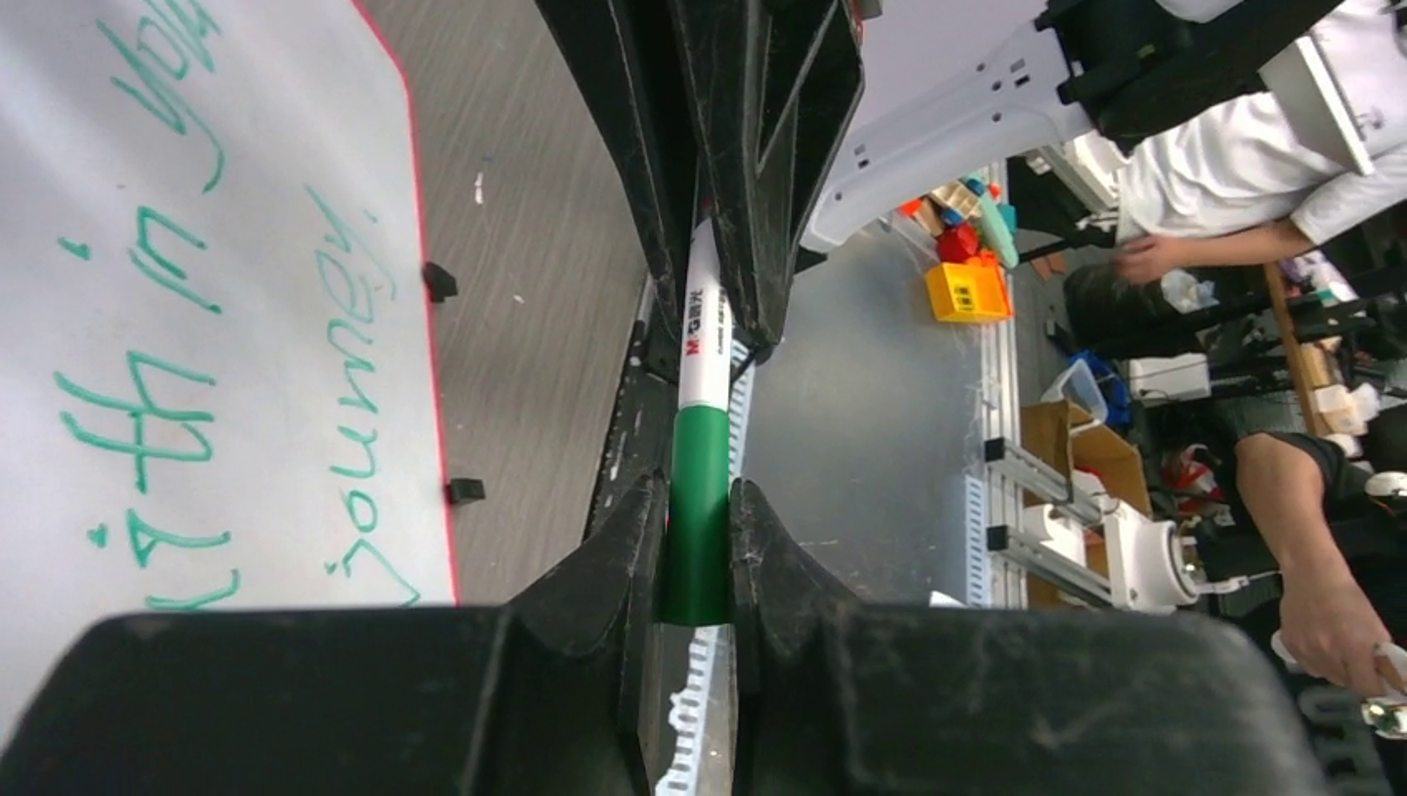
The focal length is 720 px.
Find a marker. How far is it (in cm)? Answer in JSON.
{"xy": [696, 538], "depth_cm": 13.0}
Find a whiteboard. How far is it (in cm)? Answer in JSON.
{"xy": [221, 460], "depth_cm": 24.2}
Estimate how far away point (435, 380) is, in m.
0.448
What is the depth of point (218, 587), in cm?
23.0
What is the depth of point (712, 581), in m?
0.127
